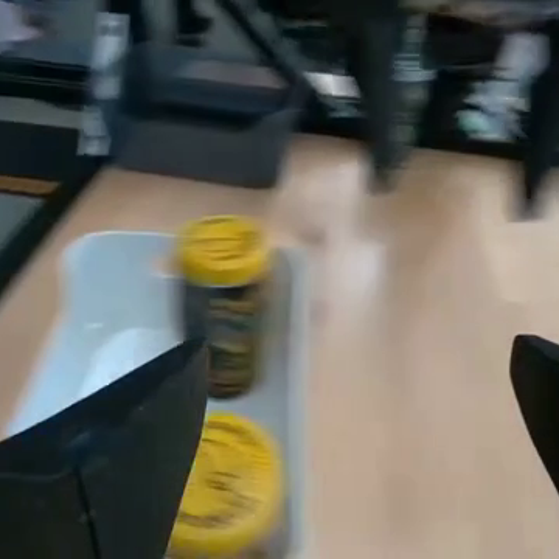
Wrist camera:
1. The white tray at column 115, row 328 closer than 40 cm to the fingertips?
Yes
2. How far must the fingertips go to be at the yellow-capped jar at column 222, row 250? (Unit: cm)
Approximately 15.8 cm
